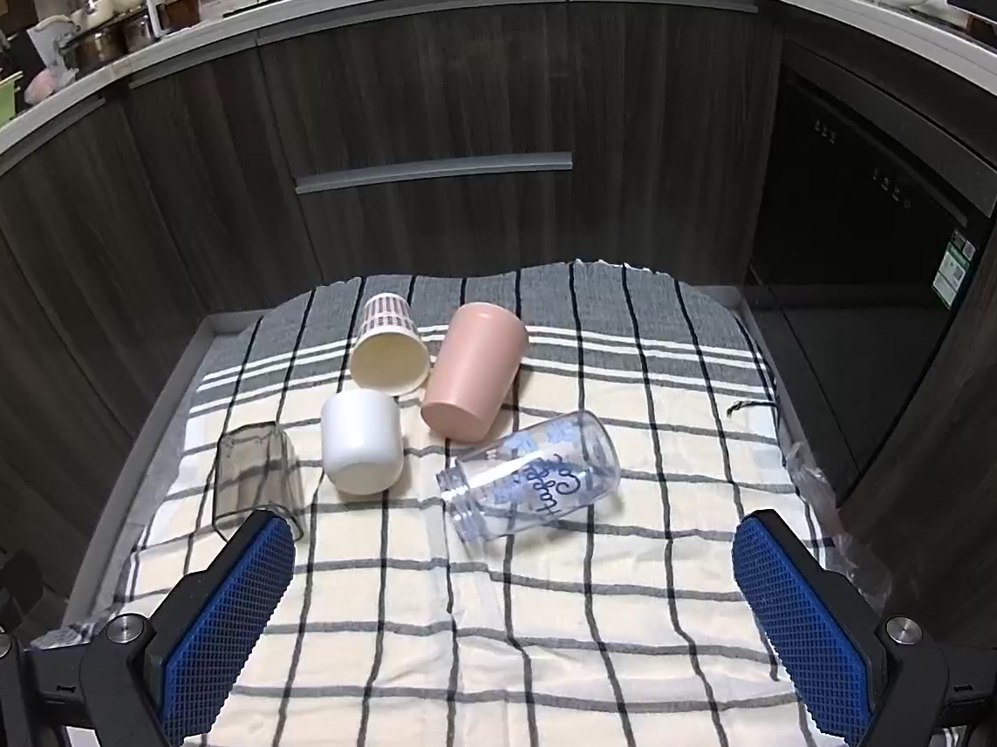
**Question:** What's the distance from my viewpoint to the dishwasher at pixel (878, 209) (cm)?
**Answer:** Approximately 59.3 centimetres.

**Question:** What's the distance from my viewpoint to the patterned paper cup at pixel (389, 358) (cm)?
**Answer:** Approximately 48.0 centimetres.

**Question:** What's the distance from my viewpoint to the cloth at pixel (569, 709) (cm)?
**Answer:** Approximately 28.8 centimetres.

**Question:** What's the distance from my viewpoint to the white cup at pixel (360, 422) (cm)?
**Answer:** Approximately 40.1 centimetres.

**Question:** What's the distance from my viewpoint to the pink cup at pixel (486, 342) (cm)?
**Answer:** Approximately 45.0 centimetres.

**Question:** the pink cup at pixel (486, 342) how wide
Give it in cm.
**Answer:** That'd be about 6.5 centimetres.

